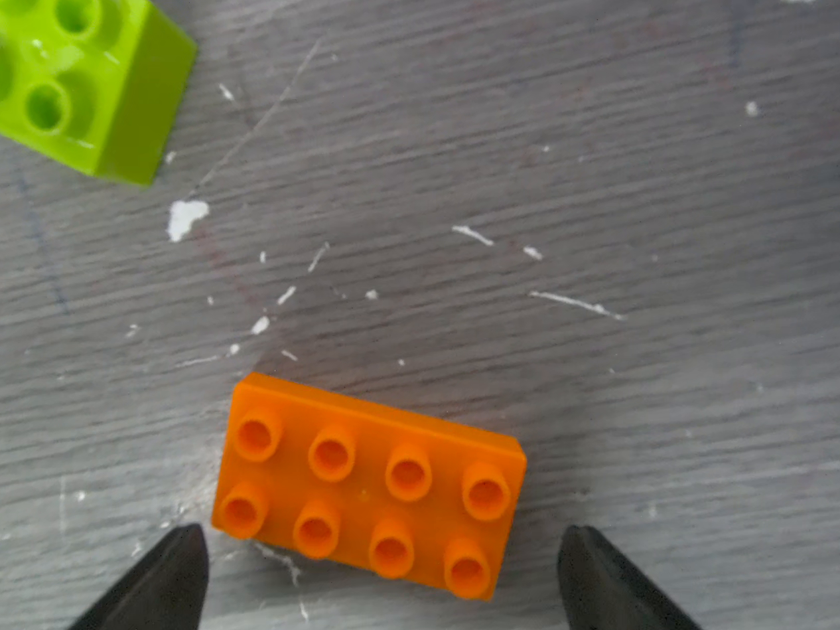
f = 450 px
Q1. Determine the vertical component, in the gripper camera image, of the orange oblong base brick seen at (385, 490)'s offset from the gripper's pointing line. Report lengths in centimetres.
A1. Up by 1.5 cm

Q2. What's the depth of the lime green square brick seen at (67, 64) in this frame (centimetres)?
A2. Approximately 7.8 cm

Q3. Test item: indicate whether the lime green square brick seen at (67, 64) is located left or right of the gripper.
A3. Left

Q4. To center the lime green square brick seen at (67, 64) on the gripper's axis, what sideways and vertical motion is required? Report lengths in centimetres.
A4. Left by 5.8 cm, up by 8.6 cm

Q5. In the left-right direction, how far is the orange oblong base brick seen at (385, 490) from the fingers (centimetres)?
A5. Left by 0.3 cm

